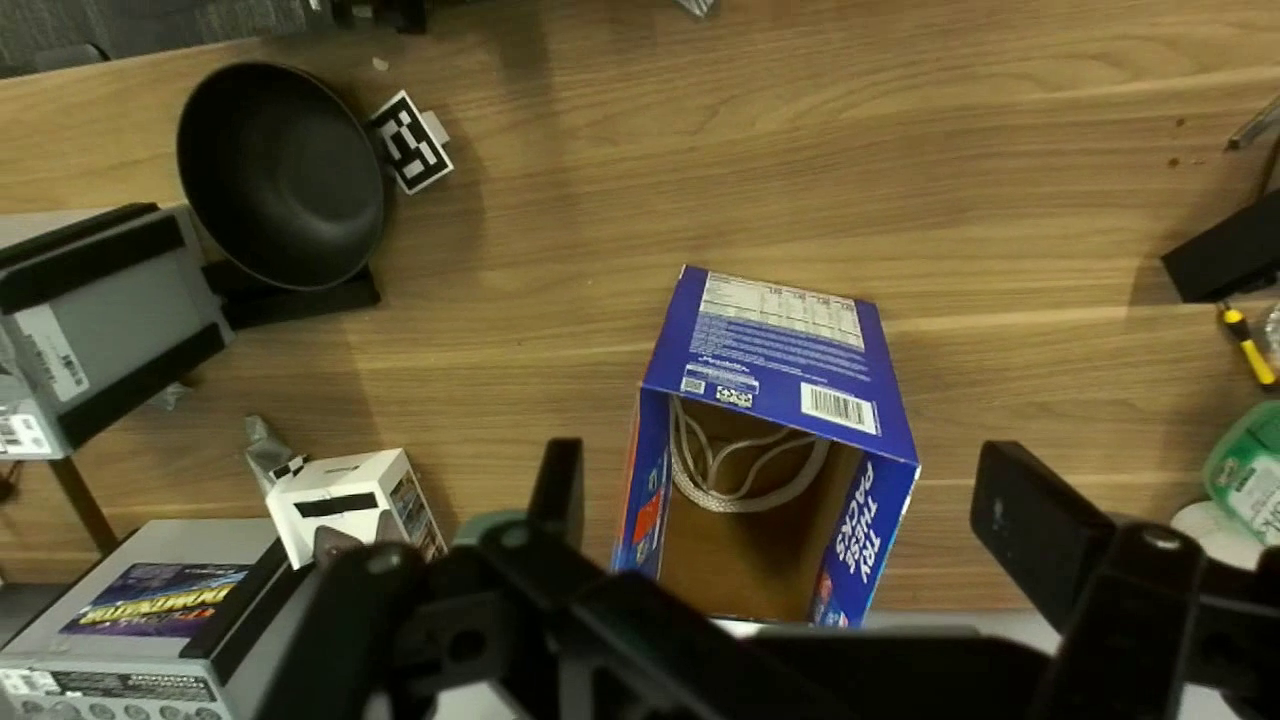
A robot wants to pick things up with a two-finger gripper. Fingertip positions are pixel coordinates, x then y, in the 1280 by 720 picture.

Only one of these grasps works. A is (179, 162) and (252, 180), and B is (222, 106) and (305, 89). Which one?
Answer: A

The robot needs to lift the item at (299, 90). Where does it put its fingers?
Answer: [[236, 49], [288, 144]]

